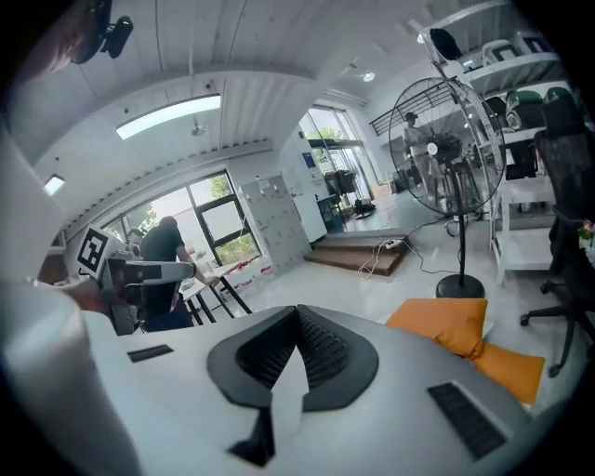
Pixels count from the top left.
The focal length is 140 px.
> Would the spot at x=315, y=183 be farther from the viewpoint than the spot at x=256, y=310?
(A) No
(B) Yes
(B) Yes
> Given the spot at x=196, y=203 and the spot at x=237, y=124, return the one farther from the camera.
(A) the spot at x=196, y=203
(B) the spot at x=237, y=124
(A) the spot at x=196, y=203
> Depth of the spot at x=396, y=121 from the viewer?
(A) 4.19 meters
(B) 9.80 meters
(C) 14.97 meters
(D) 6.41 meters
(A) 4.19 meters
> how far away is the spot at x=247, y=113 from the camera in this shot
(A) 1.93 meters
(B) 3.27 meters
(A) 1.93 meters
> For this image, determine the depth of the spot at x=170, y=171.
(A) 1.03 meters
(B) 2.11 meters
(B) 2.11 meters
